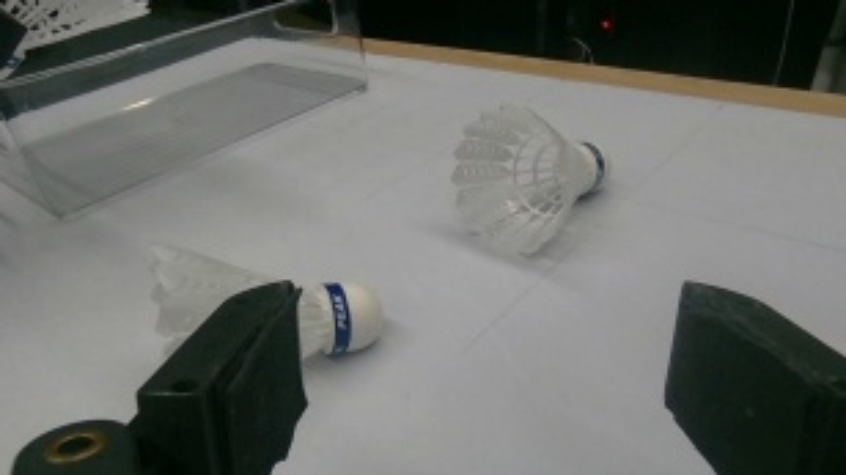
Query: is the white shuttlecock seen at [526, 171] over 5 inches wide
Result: no
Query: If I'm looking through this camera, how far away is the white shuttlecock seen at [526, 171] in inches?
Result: 10.5 inches
